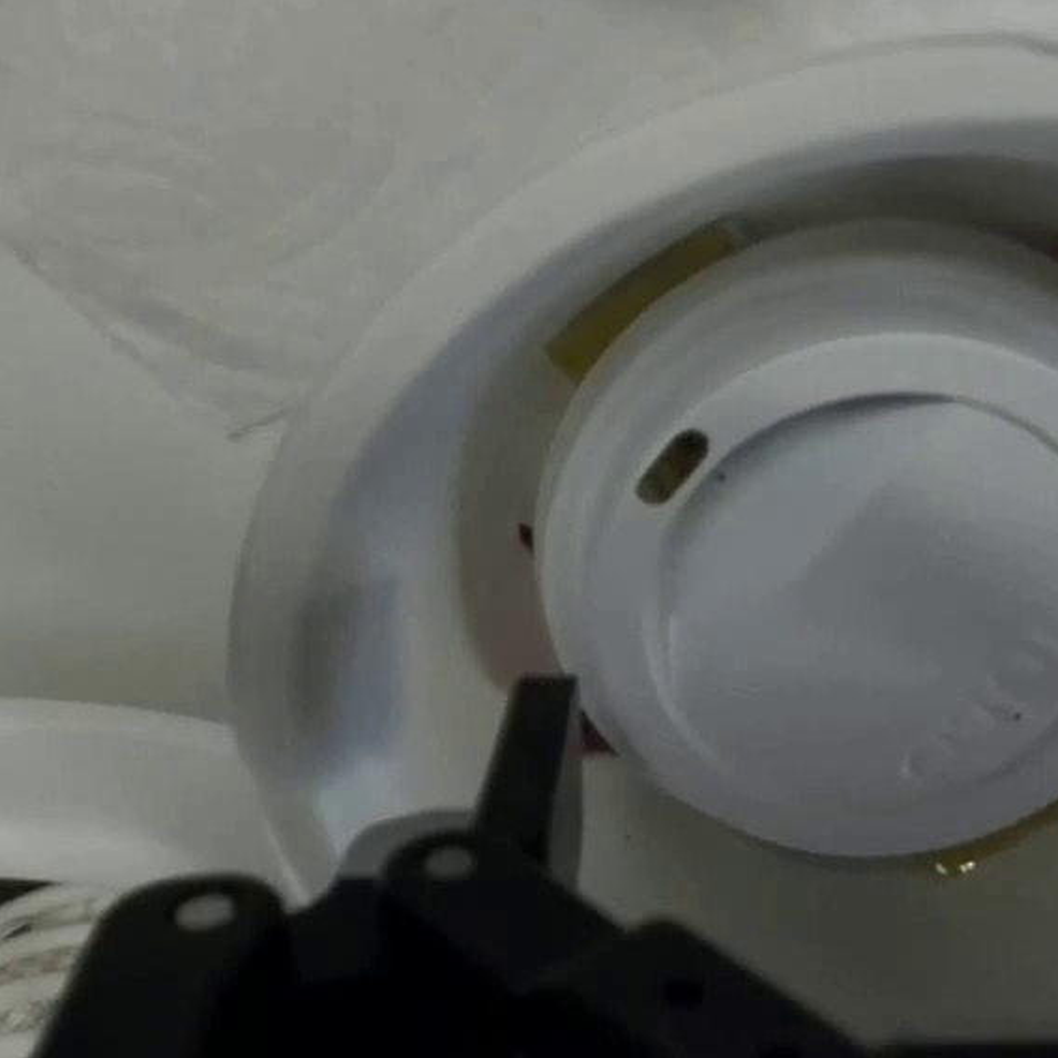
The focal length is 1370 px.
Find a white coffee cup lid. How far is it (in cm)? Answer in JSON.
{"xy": [875, 491], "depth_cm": 16.8}
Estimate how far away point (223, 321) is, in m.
0.176
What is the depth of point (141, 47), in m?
0.154
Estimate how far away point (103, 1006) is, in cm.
9.7
